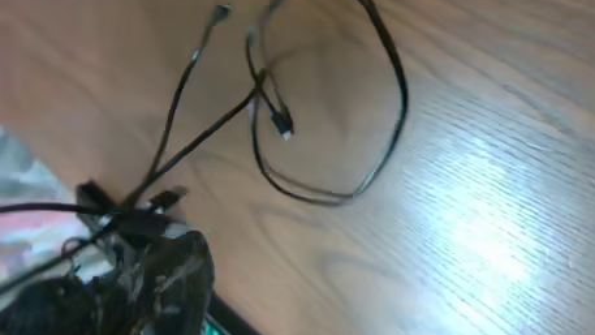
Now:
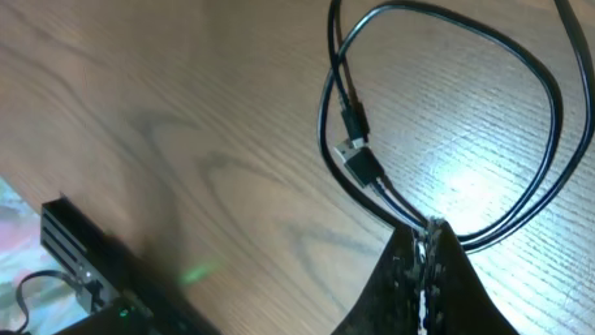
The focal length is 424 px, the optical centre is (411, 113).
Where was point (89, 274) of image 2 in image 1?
[113, 238]
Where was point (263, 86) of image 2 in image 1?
[227, 100]
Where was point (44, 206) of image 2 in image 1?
[79, 187]
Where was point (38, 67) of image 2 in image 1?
[66, 78]
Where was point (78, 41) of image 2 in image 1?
[95, 60]
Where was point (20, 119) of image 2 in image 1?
[54, 118]
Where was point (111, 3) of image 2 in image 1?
[117, 33]
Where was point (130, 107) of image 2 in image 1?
[137, 112]
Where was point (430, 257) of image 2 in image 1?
on the gripper
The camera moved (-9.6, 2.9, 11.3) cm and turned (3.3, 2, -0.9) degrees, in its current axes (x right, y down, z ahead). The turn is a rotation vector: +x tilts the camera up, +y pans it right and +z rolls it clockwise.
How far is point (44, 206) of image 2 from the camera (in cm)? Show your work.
In image 1: (79, 187)
Lens distortion: small
Corrected for the turn = (79, 187) rotated by (-3.3, -2, 0.9) degrees = (49, 209)
Parallax in x = 49 − 44 = 5 px, too small to triangulate
Estimated depth ≈ 49.9 cm
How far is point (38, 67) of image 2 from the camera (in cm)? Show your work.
In image 1: (66, 78)
Lens distortion: small
Corrected for the turn = (66, 78) rotated by (-3.3, -2, 0.9) degrees = (42, 96)
Parallax in y = 96 − 67 = 29 px
Pixels from centre = 96 − 113 = -17 px
Depth = (focal length × move down − pixels from centre × move ahead) ÷ parallax = (424 × 2.9 − (-17) × 11.3) ÷ 29 = (1229.6 − (-192.1)) ÷ 29 = 1421.7 ÷ 29 = 49.0 cm
